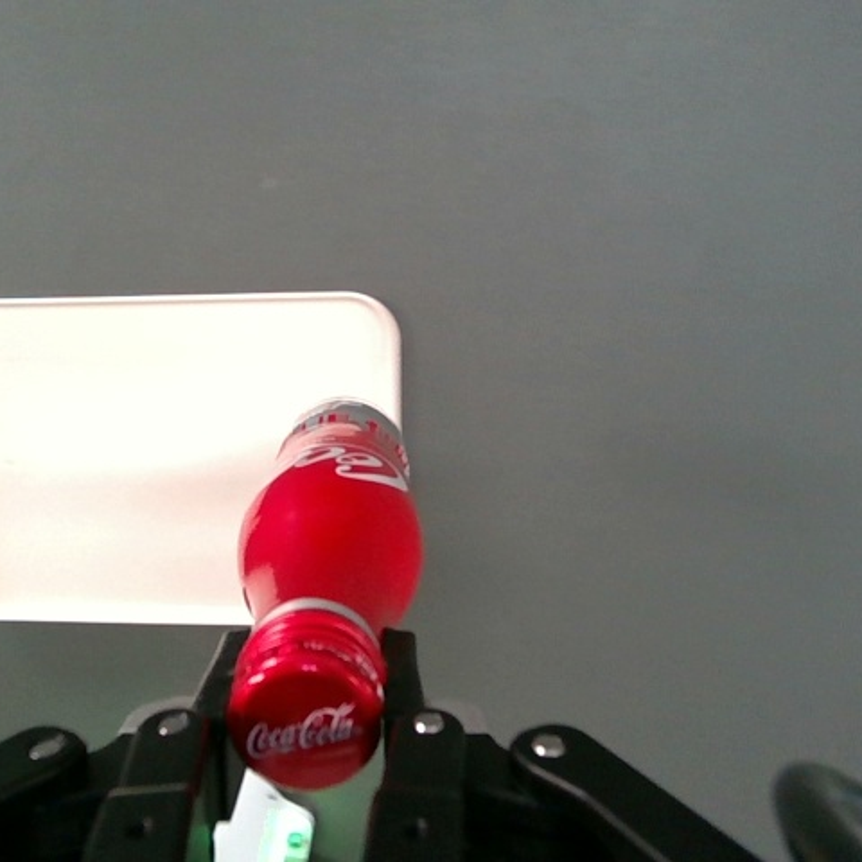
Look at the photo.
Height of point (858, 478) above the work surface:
0.0 cm
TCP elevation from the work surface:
37.6 cm
